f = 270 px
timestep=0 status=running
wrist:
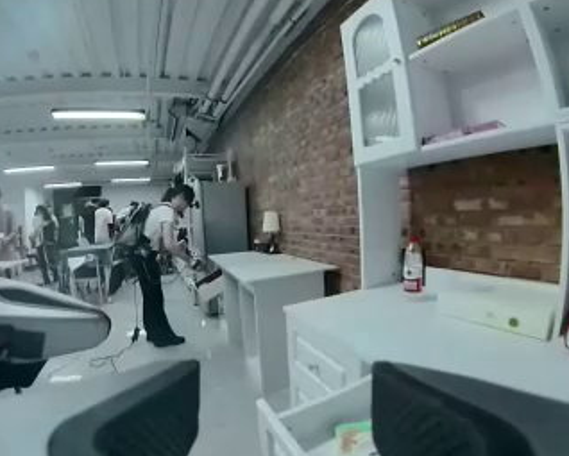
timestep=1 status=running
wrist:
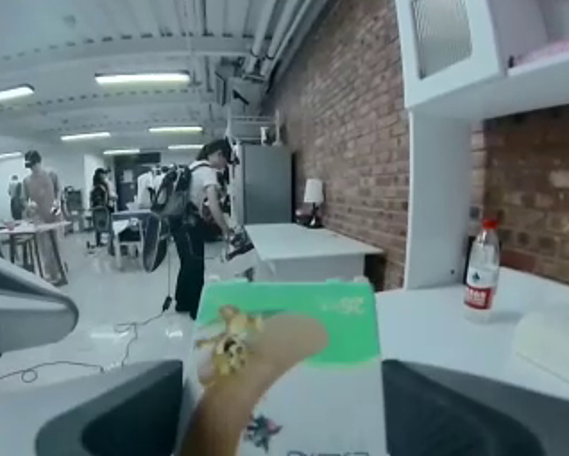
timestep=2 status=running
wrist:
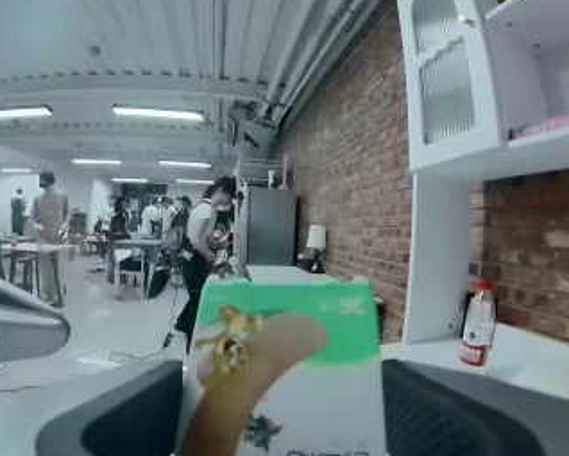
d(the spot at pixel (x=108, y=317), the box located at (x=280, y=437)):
3.35 metres
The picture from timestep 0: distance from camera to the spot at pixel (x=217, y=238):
2.91 metres
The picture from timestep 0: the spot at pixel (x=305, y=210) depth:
2.06 metres
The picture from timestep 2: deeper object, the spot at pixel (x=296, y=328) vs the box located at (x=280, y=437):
the spot at pixel (x=296, y=328)
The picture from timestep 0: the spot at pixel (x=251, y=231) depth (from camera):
3.16 metres
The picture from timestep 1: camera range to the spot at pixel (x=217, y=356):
0.09 metres
